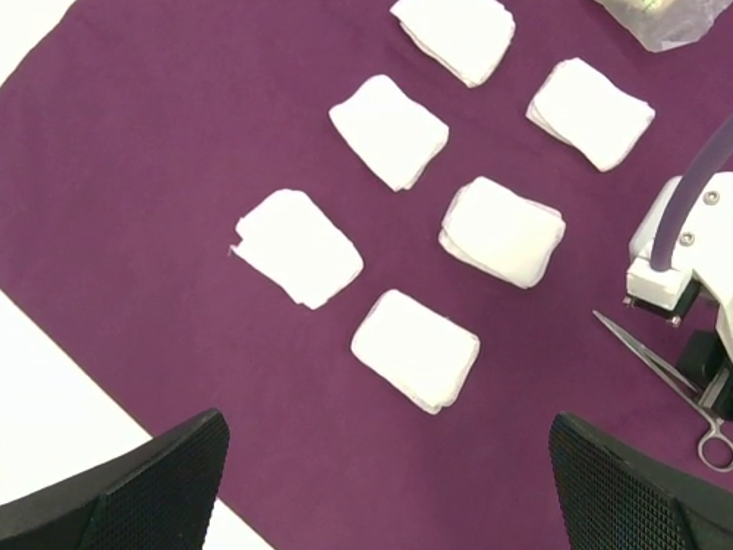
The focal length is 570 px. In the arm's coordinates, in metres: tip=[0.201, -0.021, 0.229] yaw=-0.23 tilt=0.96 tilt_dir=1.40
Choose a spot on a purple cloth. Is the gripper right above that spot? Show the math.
Purple cloth: at (98, 182)
Going straight down, the gripper lands at: (416, 410)
Error right in the picture: about -0.219 m
Error up in the picture: about 0.153 m
Picture right, in the arm's axes = (cos(yaw), sin(yaw)) = (cos(-0.23), sin(-0.23)) = (0.974, -0.228)
Picture up, in the arm's axes = (-sin(yaw), cos(yaw)) = (0.228, 0.974)
Move = error right * picture right + error up * picture up = -0.219 * (0.974, -0.228) + 0.153 * (0.228, 0.974) = (-0.178, 0.199) m
New position = tip + move = (0.201, -0.021) + (-0.178, 0.199) = (0.023, 0.178) m
Length of the move = sqrt((-0.178)^2 + 0.199^2) = 0.267 m
Lined up (within 0.02 m)? 0.267 >= 0.02, so no
